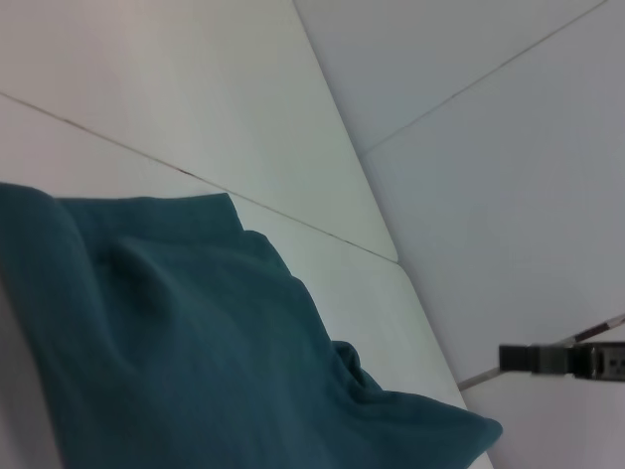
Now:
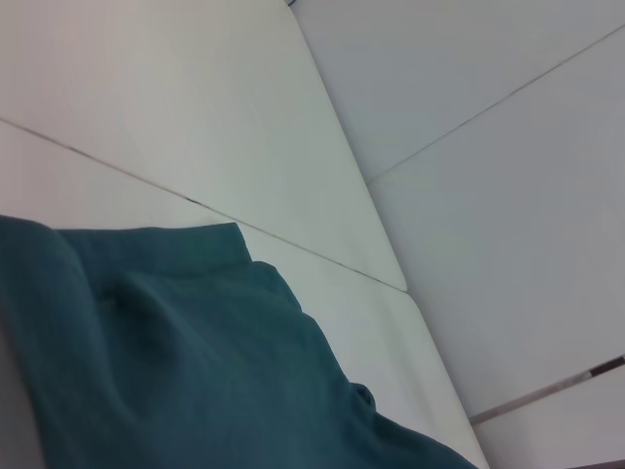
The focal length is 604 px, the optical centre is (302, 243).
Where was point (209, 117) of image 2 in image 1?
[201, 91]
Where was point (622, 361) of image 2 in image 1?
[606, 327]
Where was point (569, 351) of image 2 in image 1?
[554, 317]
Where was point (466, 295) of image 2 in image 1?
[455, 265]
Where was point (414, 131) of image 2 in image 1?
[406, 104]
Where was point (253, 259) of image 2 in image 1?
[245, 228]
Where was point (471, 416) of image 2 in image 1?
[459, 382]
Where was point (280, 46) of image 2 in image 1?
[273, 19]
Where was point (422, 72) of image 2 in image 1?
[414, 45]
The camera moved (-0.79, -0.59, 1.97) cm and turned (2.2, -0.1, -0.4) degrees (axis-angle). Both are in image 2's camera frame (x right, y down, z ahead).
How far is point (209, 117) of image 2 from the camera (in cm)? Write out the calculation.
In image 1: (201, 91)
Lens distortion: small
With the camera's turn undone = (201, 91) rotated by (-2.2, 0.1, 0.4) degrees = (204, 115)
Shift in x = 204 - 209 = -5 px, too small to triangulate
Depth: about 57.0 cm
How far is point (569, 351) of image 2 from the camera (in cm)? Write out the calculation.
In image 1: (554, 317)
Lens distortion: small
With the camera's turn undone = (554, 317) rotated by (-2.2, 0.1, 0.4) degrees = (556, 343)
Shift in x = 556 - 569 = -13 px
Pixels from centre = 556 - 302 = 254 px
Depth = (focal length * move right - pixels from centre * move ahead) / shift = (604 * (-0.79) - 254 * 1.97) / (-13) = (-477.16 - 500.38) / (-13) = -977.54 / (-13) = 75.2 cm
